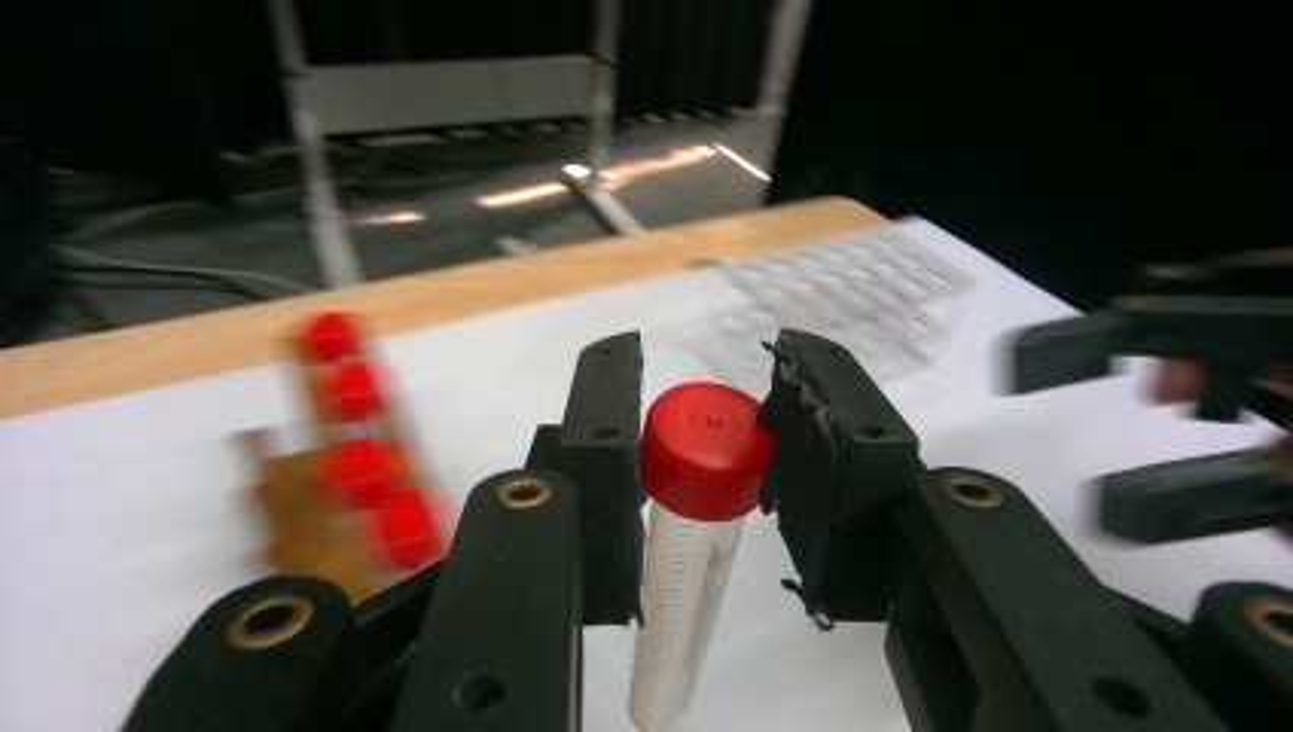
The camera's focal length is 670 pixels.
<question>need width of the bright red cap located at 358,385
I need it in centimetres.</question>
<answer>The bright red cap located at 358,385 measures 1.6 centimetres across.</answer>
<question>What's the distance from my viewpoint to the bright red cap located at 358,385 (centimetres)?</question>
<answer>Measured from the camera, the bright red cap located at 358,385 is 21.1 centimetres away.</answer>
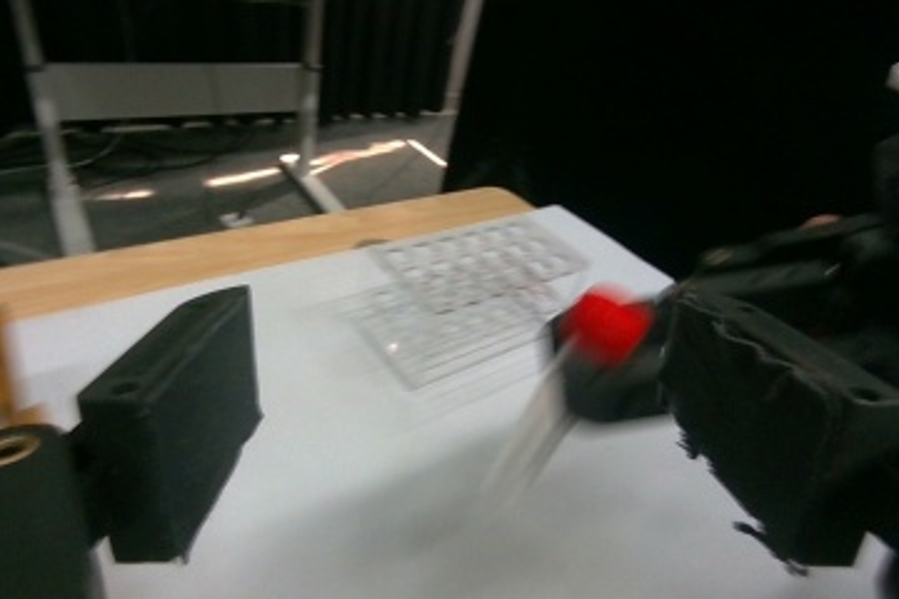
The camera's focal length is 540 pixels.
<question>What's the distance from my viewpoint to the bright red cap located at 605,323 (centimetres)?</question>
<answer>Measured from the camera, the bright red cap located at 605,323 is 15.7 centimetres away.</answer>
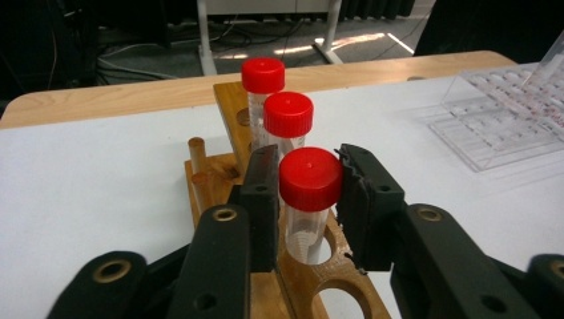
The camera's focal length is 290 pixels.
<question>What's the distance from my viewpoint to the bright red cap located at 261,69 (centimetres)?</question>
<answer>Measured from the camera, the bright red cap located at 261,69 is 13.4 centimetres away.</answer>
